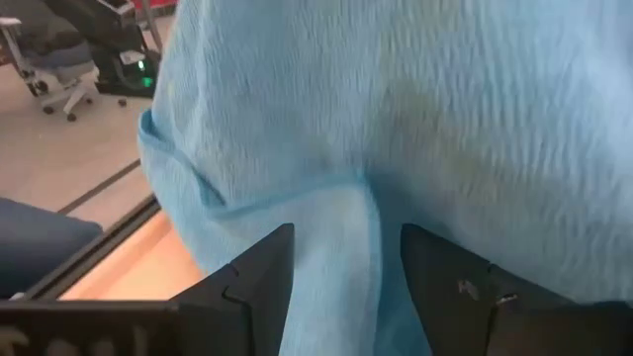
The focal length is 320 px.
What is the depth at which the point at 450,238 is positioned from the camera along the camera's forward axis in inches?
3.90

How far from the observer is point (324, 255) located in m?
0.115

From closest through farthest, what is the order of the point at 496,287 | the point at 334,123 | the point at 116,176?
1. the point at 496,287
2. the point at 334,123
3. the point at 116,176

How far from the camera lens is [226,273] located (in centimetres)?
6.9

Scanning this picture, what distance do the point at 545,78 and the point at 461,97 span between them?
0.061 ft

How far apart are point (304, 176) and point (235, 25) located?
0.062 metres

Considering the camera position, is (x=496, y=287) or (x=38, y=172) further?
(x=38, y=172)

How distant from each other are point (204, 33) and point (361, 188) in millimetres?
88

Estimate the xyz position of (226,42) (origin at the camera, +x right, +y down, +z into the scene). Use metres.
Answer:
(-0.035, -0.053, 0.123)

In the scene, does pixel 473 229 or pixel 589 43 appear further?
pixel 473 229

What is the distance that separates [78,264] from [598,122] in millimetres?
251

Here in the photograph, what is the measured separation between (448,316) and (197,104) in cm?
12.6

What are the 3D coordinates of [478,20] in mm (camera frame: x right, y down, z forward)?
(40, -39, 79)

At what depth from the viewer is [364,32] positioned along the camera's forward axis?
0.097m

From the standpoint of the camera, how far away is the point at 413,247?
9.4 cm

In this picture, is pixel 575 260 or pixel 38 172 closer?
pixel 575 260

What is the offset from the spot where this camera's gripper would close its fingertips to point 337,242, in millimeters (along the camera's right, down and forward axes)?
(-4, 3, 3)

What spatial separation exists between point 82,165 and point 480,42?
2.048 metres

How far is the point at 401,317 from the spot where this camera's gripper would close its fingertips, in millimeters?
36

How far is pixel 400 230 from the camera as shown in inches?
4.17

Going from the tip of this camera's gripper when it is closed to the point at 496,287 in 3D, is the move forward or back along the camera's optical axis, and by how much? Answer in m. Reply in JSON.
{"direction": "back", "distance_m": 0.046}

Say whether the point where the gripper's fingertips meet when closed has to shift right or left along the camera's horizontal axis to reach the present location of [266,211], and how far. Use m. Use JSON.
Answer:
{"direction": "left", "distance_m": 0.032}

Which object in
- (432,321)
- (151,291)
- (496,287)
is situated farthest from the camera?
(151,291)

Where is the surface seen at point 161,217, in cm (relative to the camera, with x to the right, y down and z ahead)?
(-11.0, 2.6, 22.6)

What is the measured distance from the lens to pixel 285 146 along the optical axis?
0.407 feet

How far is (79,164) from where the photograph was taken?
1688mm

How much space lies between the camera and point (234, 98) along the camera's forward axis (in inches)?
5.06
